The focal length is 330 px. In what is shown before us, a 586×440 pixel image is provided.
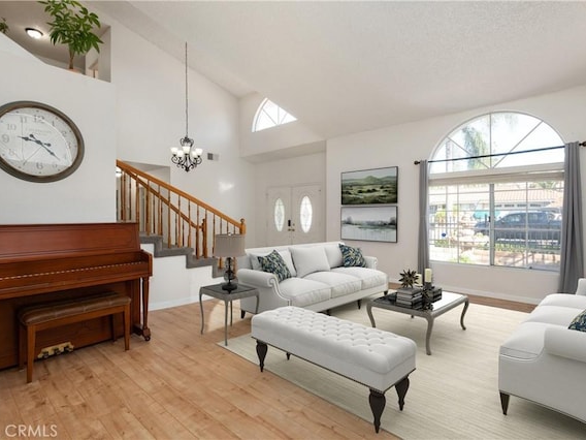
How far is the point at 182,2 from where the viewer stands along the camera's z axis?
4.51 meters

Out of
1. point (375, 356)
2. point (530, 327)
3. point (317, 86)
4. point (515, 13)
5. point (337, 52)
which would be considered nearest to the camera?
point (375, 356)

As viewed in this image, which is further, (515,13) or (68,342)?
(515,13)

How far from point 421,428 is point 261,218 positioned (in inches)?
294

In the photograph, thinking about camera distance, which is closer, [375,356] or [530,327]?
[375,356]

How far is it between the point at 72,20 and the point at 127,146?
3017mm

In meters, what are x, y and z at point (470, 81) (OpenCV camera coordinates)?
(2.55, -2.00, 4.90)

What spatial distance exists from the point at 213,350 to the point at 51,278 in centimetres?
156

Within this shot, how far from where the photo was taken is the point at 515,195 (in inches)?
207

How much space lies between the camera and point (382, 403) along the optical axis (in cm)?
204

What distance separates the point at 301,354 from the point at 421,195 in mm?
4375

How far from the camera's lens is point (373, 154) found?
667cm

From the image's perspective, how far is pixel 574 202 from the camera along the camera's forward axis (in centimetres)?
461

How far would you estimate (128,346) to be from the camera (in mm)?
3159

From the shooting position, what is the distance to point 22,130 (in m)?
3.11

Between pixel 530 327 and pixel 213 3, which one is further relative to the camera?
pixel 213 3

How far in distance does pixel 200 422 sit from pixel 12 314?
2047 mm

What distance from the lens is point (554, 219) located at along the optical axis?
4946mm

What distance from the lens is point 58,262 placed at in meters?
2.85

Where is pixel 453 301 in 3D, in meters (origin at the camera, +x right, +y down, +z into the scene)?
(1.72, 0.87, 3.64)

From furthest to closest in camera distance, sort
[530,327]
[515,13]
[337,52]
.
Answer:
[337,52]
[515,13]
[530,327]

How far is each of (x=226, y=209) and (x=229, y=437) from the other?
6.95 meters

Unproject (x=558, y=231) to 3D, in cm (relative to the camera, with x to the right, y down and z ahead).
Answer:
(378, 17, 490)
